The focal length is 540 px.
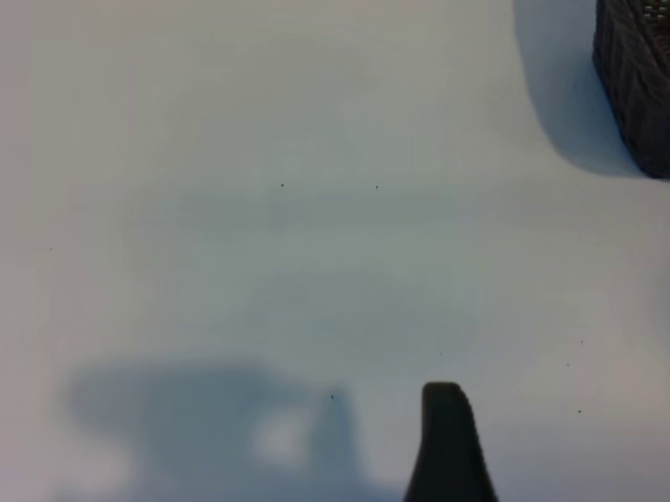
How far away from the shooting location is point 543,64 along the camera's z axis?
425mm

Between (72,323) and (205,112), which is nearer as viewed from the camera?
(72,323)

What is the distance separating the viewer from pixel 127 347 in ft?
1.001

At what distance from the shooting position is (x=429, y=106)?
40.1 cm

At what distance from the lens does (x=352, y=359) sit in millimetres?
305

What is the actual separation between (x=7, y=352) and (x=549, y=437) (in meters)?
0.297

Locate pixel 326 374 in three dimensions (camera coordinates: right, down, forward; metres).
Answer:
(-0.009, 0.076, 0.300)

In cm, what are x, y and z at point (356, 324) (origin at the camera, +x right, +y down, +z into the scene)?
(0.9, 5.1, 31.5)

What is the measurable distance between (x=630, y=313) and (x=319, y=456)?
199 mm

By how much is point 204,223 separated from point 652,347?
278mm

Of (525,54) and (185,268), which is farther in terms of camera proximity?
(525,54)

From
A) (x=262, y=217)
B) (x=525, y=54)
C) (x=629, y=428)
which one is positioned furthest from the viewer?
(x=525, y=54)

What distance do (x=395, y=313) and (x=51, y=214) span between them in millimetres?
226

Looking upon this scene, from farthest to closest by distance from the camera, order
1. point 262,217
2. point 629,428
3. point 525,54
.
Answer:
1. point 525,54
2. point 262,217
3. point 629,428

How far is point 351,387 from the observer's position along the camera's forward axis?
29.7 centimetres

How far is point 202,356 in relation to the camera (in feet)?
0.997

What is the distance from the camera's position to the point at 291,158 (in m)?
0.374

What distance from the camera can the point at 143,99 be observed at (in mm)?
397

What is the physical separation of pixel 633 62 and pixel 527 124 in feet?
0.248

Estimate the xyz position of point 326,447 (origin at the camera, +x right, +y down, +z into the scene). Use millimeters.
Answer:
(-8, 109, 281)

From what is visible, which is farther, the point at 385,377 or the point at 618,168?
the point at 618,168

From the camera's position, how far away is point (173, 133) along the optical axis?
0.382 metres

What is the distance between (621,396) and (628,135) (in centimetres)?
18.0
